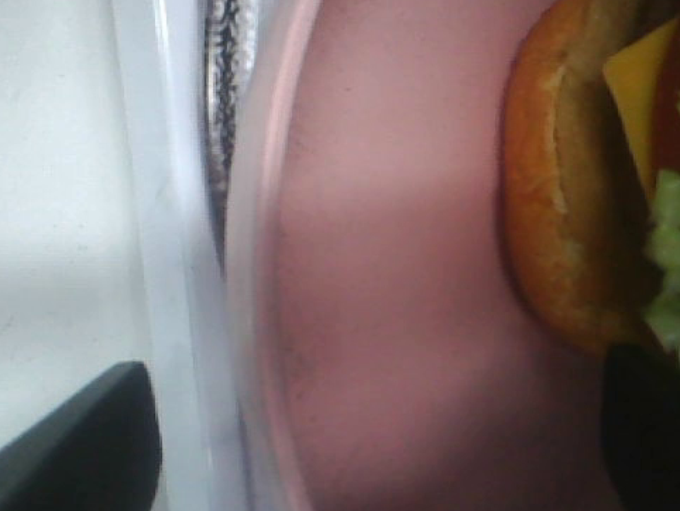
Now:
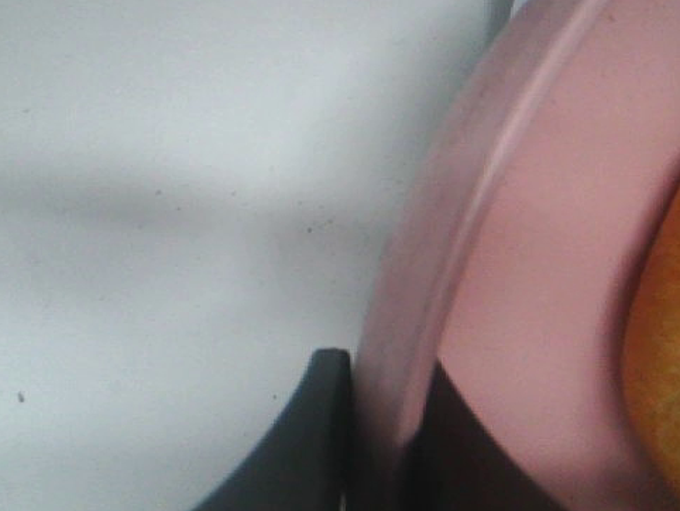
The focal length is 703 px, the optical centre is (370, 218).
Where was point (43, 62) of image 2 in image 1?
out of view
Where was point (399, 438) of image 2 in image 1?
on the gripper
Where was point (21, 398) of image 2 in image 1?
out of view
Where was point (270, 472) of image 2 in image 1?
on the gripper
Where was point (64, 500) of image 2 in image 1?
out of view
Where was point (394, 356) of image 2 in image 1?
moved
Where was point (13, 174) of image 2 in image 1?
out of view
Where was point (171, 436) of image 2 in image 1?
out of view
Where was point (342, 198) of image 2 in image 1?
out of view
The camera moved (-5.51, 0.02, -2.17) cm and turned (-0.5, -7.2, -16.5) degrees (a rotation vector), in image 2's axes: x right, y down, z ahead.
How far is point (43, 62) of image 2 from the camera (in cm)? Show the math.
Match in image 1: out of view, so can't triangulate
Estimated depth ≈ 14.6 cm
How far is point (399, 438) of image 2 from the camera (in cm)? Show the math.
Match in image 1: it moves with the camera, so can't triangulate
Estimated depth ≈ 8.7 cm
